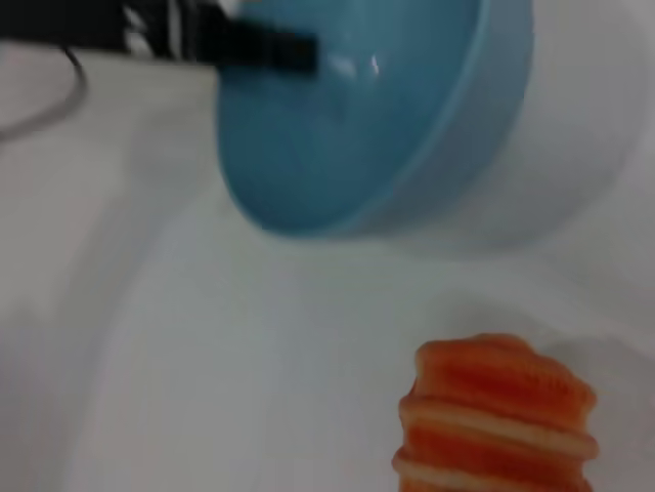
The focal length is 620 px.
distance the white table at (205, 360) to the point at (306, 293) (mm) ... 69
distance the point at (619, 201) to the point at (132, 76) (mm) ... 347
distance the point at (64, 468) to the point at (178, 322) (mm) ... 104
distance the point at (47, 222) to the point at (98, 368) (mm) ... 130
camera depth of the white table at (205, 360) (mm) ... 338
distance from camera to the point at (64, 468) (mm) ... 355
the point at (98, 368) depth value (mm) ... 371
